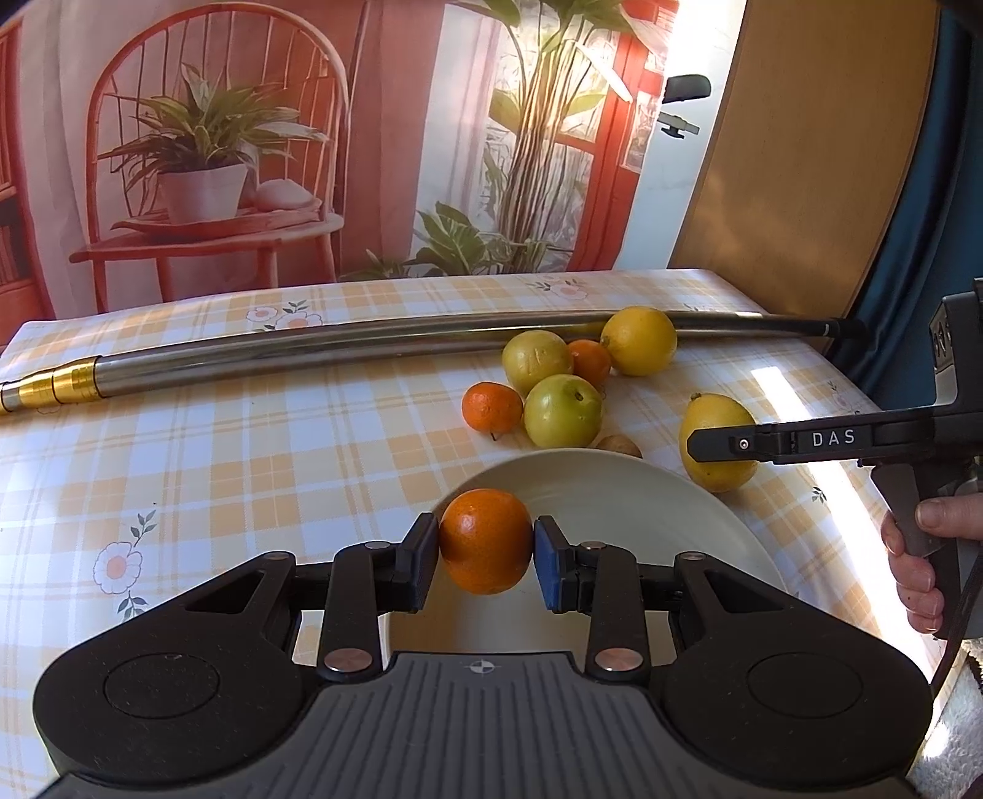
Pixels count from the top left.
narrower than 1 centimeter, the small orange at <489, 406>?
no
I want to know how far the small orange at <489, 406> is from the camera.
From the lens, the small orange at <489, 406> is about 26.3 centimeters away.
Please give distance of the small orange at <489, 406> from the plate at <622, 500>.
Going straight from the small orange at <489, 406> to the plate at <622, 500> covers 9.2 centimeters.
